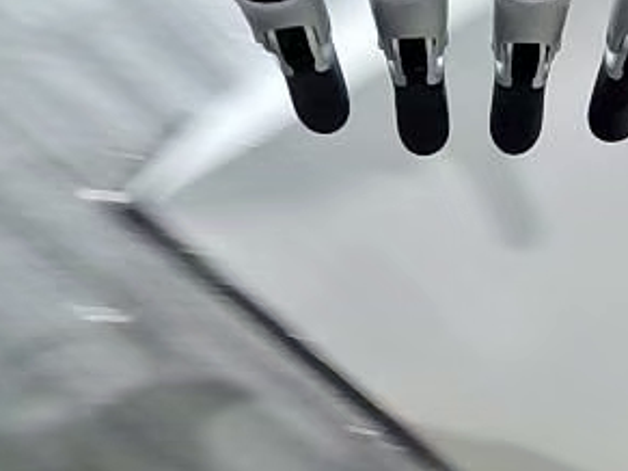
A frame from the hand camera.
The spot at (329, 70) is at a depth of 15.5cm.
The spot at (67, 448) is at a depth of 76.4cm.
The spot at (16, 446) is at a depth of 73.7cm.
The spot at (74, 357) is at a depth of 77.6cm.
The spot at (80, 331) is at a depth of 78.2cm.
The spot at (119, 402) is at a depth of 79.8cm.
